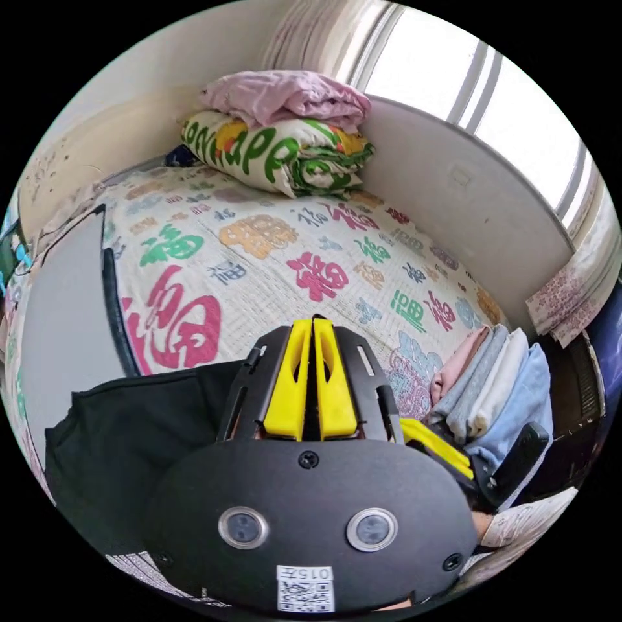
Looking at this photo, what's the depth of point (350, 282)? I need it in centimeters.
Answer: Approximately 49.0 cm.
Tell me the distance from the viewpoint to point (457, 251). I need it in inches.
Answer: Approximately 34.3 in.
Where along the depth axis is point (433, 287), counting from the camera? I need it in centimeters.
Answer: Approximately 62.3 cm.
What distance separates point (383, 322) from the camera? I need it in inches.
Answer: Approximately 17.1 in.
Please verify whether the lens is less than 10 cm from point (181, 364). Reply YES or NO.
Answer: NO.
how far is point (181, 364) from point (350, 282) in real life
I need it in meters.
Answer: Approximately 0.440 m.
